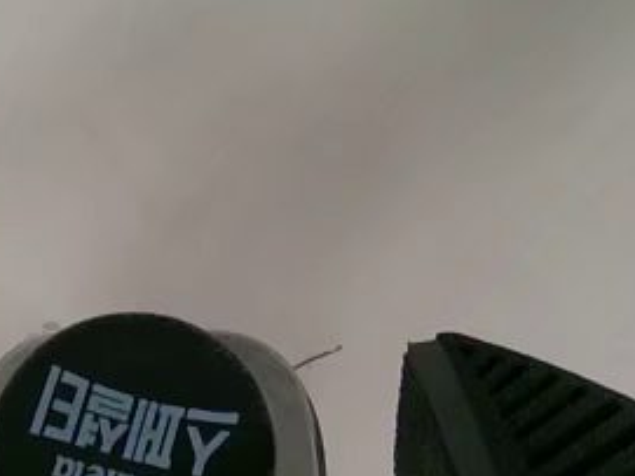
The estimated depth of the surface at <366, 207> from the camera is 12.7 inches.
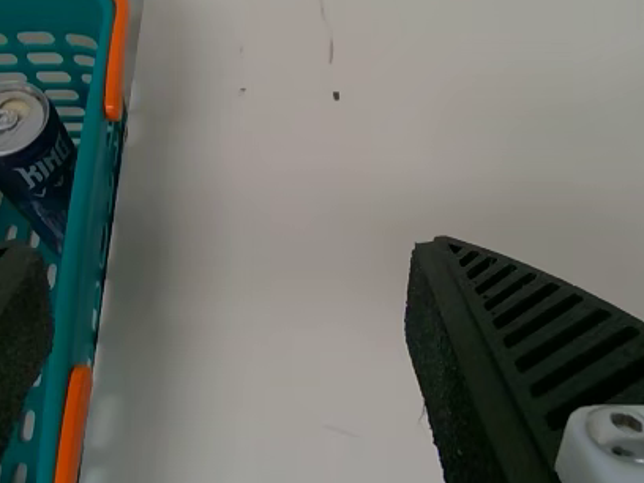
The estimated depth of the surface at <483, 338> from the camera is 3.7 inches.
